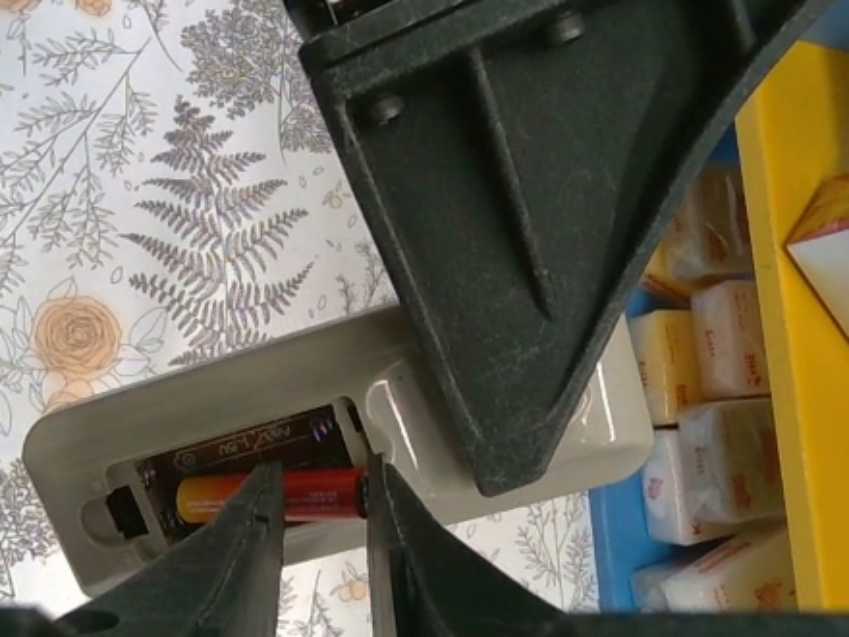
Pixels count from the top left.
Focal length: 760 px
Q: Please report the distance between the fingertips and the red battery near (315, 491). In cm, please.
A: 0.4 centimetres.
